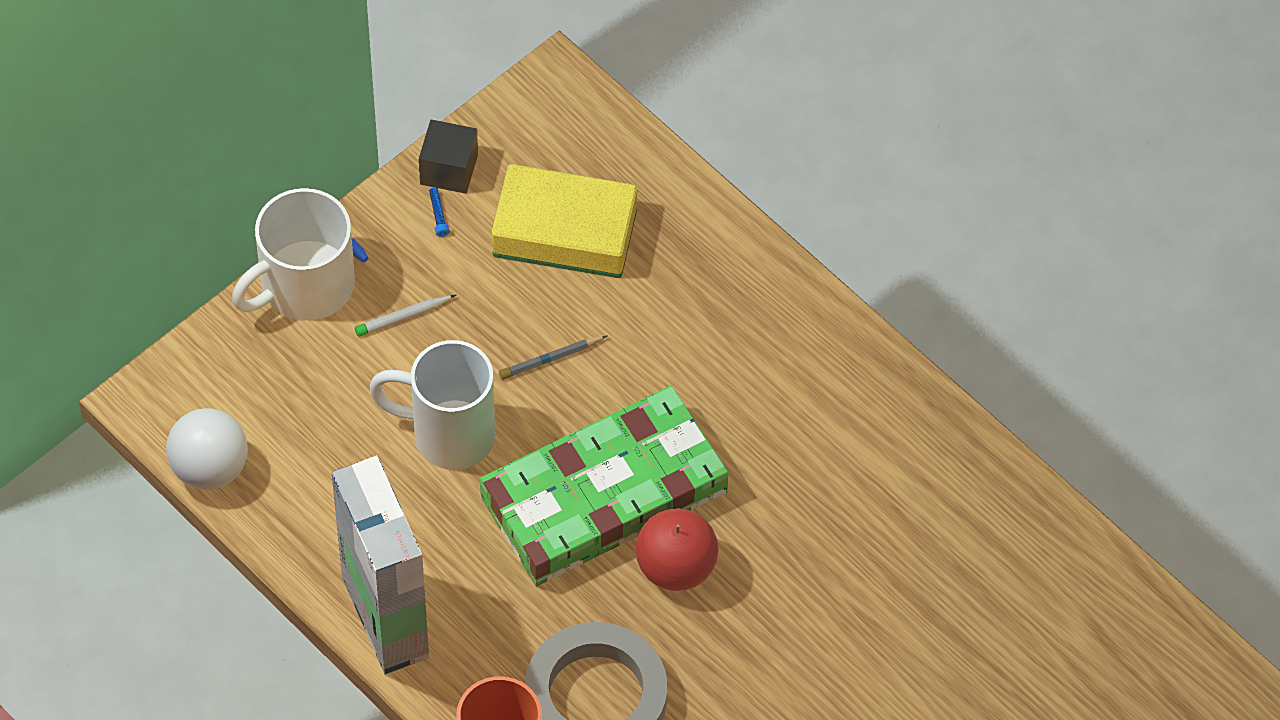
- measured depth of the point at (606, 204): 13.1 feet
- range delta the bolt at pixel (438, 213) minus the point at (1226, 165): -2.5 feet
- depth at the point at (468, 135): 13.2 feet
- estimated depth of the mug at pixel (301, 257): 13.1 feet
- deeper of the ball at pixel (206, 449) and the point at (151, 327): the point at (151, 327)
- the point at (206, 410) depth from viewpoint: 12.7 feet
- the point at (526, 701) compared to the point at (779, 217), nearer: the point at (526, 701)
